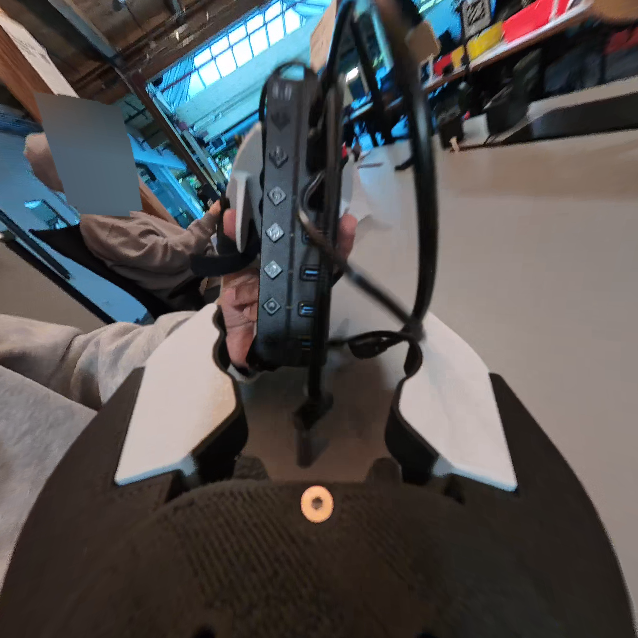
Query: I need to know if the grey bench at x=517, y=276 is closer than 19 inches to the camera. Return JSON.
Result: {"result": true}
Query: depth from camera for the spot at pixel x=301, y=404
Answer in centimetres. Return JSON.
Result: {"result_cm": 23.7}
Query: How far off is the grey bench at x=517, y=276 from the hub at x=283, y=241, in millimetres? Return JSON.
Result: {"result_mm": 201}
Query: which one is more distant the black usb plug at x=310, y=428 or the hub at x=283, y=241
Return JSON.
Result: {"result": "black usb plug"}
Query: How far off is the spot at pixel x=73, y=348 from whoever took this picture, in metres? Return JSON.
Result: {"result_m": 0.291}
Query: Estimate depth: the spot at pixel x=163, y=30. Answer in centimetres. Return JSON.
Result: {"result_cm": 434.8}
